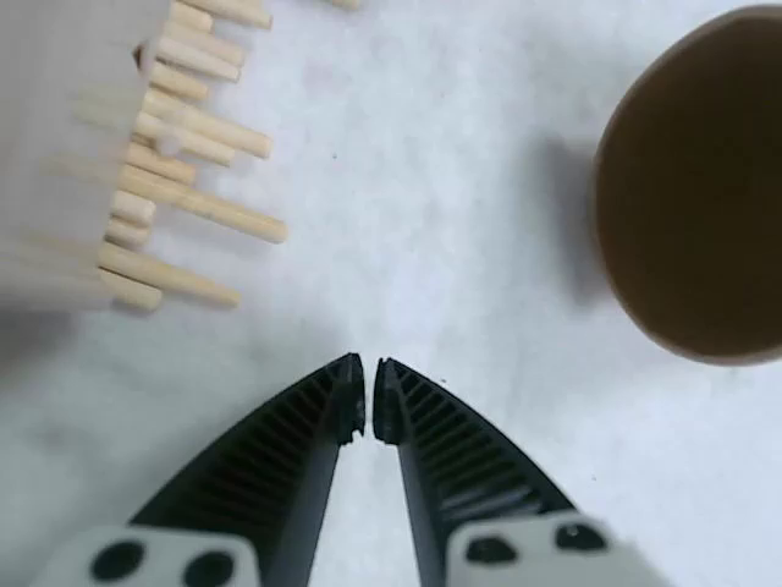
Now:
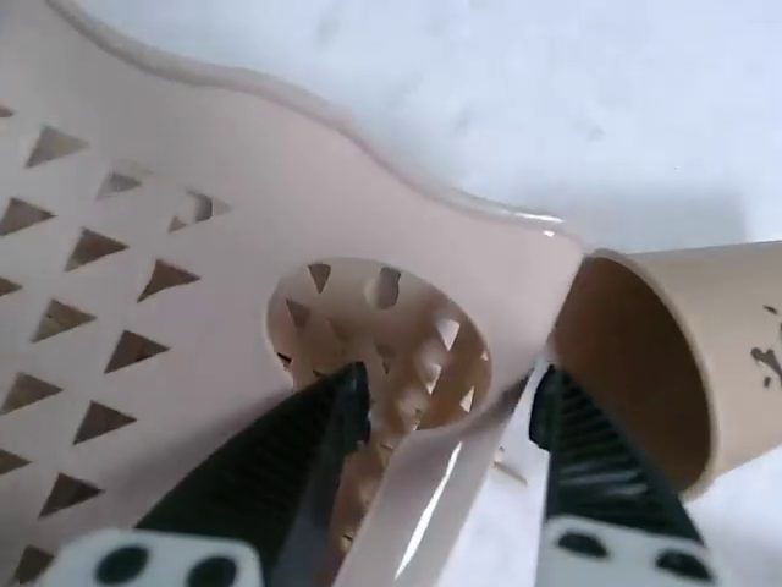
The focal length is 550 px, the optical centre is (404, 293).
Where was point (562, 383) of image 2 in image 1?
on the gripper
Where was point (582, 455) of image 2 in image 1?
on the gripper
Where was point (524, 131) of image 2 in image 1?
out of view
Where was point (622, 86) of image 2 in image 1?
out of view
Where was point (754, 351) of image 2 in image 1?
out of view
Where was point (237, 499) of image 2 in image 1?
on the gripper
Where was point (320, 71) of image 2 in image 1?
out of view
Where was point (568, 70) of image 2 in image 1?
out of view
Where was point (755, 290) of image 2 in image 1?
out of view
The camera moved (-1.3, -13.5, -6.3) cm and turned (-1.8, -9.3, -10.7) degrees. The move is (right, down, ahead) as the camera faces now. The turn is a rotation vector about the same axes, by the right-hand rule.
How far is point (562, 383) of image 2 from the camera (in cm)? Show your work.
In image 1: it moves with the camera, so can't triangulate
Depth ≈ 12.0 cm
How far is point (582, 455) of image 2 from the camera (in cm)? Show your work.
In image 1: it moves with the camera, so can't triangulate
Depth ≈ 9.6 cm
